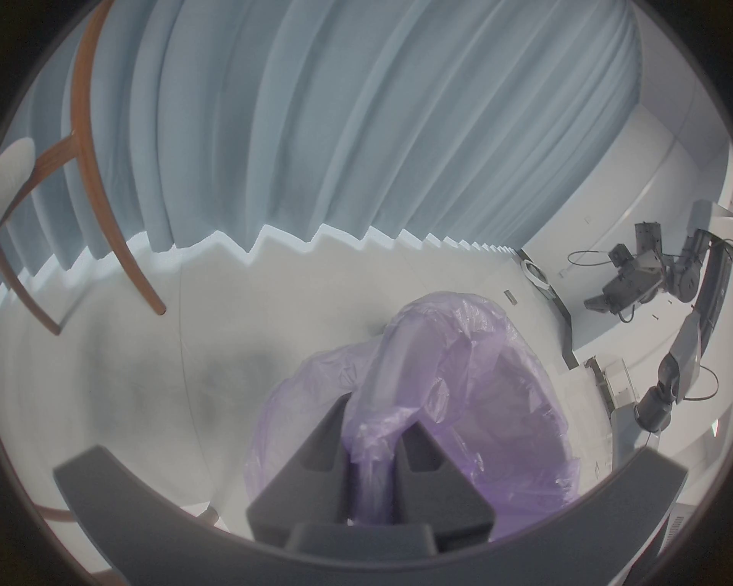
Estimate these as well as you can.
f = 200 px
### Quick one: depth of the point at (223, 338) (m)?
approximately 0.36 metres

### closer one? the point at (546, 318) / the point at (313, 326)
the point at (313, 326)

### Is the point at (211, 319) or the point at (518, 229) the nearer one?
the point at (211, 319)

